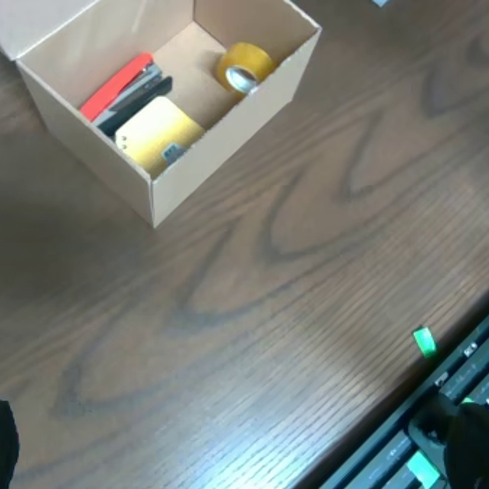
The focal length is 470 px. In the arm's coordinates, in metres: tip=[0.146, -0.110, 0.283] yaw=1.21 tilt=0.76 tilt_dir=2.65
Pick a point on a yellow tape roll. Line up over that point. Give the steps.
Yellow tape roll: pixel (245, 64)
Spot straight below the gripper: (180, 408)
Offset right in the picture ≈ 0.044 m
Offset up in the picture ≈ 0.288 m
Picture right, in the arm's axes = (cos(yaw), sin(yaw)) = (cos(1.21), sin(1.21)) = (0.353, 0.936)
Picture up, in the arm's axes = (-sin(yaw), cos(yaw)) = (-0.936, 0.353)
Move = offset right · picture right + offset up · picture up = 0.044 · (0.353, 0.936) + 0.288 · (-0.936, 0.353) = (-0.254, 0.143) m
New position = tip + move = (0.146, -0.110) + (-0.254, 0.143) = (-0.108, 0.033) m
Length of the move = √((-0.254)² + 0.143²) = 0.291 m
Lined up before moving (within 0.02 m)? 0.291 ≥ 0.02, so no
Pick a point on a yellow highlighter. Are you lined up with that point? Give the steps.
Yellow highlighter: pixel (158, 135)
Spot straight below the gripper: (180, 408)
Offset right in the picture ≈ -0.029 m
Offset up in the picture ≈ 0.235 m
Picture right, in the arm's axes = (cos(yaw), sin(yaw)) = (cos(1.21), sin(1.21)) = (0.353, 0.936)
Picture up, in the arm's axes = (-sin(yaw), cos(yaw)) = (-0.936, 0.353)
Move = offset right · picture right + offset up · picture up = -0.029 · (0.353, 0.936) + 0.235 · (-0.936, 0.353) = (-0.230, 0.056) m
New position = tip + move = (0.146, -0.110) + (-0.230, 0.056) = (-0.084, -0.054) m
Length of the move = √((-0.230)² + 0.056²) = 0.237 m
Lined up (within 0.02 m)? 0.237 ≥ 0.02, so no
